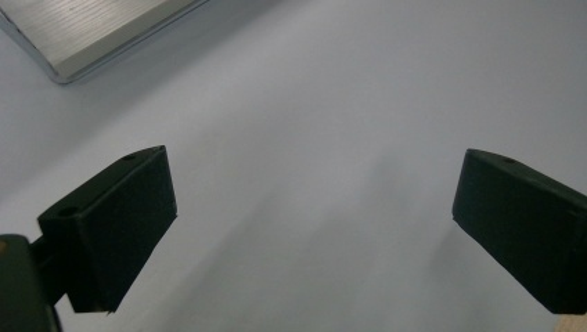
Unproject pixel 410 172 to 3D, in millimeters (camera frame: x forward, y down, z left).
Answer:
(140, 3, -55)

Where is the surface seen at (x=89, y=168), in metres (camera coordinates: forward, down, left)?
(0.148, 0.001, 0.101)

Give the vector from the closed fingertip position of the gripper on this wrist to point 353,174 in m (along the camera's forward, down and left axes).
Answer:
(0.029, 0.002, -0.018)

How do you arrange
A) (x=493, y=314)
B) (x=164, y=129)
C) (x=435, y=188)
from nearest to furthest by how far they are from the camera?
(x=493, y=314)
(x=435, y=188)
(x=164, y=129)

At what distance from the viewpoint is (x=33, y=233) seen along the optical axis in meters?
0.133

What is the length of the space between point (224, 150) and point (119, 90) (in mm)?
78

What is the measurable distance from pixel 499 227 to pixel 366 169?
0.067 meters

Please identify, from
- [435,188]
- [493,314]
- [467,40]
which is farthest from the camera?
[467,40]

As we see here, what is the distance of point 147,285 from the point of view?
4.73 inches

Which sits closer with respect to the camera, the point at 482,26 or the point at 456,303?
the point at 456,303

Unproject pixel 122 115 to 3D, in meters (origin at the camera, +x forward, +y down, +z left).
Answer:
(0.163, -0.028, 0.093)

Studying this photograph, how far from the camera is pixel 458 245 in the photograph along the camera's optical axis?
0.405ft

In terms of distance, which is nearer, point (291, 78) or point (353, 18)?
point (291, 78)

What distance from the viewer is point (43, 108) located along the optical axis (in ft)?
0.549

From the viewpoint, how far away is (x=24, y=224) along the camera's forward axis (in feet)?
0.442

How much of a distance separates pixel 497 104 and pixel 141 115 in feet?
0.625

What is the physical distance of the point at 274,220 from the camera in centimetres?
13.1

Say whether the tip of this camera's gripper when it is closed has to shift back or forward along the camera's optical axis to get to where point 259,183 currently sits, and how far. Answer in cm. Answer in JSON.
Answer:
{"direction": "forward", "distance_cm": 2.8}

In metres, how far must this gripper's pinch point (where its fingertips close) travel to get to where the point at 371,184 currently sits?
0.037

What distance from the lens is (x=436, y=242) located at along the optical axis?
0.408ft

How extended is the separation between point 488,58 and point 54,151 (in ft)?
0.800

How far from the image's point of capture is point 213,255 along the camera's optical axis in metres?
0.125

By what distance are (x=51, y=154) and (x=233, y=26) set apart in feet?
0.414

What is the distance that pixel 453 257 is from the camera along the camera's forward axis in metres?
0.121

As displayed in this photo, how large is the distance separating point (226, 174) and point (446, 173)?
10.3 centimetres

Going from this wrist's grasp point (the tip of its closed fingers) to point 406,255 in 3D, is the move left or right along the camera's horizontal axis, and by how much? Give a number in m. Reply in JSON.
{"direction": "right", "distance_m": 0.036}
